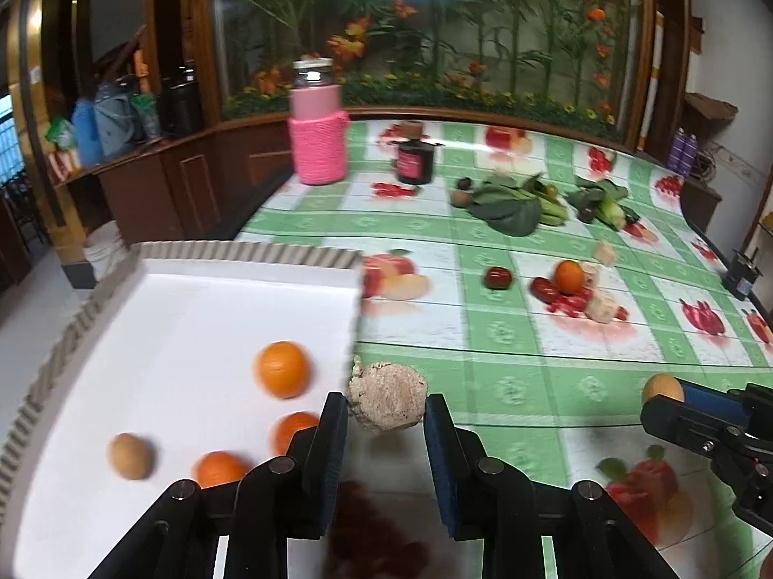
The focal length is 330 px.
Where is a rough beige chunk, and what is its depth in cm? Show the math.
Pixel: (386, 395)
Edges: (380, 431), (392, 363)
Size in pixels = √((392 − 380)² + (431 − 363)²) = 69 px
Actual size ≈ 2.6 cm
Distance = focal length × actual size / size in pixels = 330 × 2.6 / 69 = 12.4 cm
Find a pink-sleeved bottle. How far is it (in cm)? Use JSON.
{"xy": [317, 117], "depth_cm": 37.2}
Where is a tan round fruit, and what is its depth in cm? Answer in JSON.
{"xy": [131, 456], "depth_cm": 13.4}
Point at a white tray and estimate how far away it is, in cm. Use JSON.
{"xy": [155, 358], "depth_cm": 20.4}
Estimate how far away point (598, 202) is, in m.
0.387
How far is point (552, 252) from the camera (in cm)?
32.7
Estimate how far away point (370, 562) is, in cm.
13.3
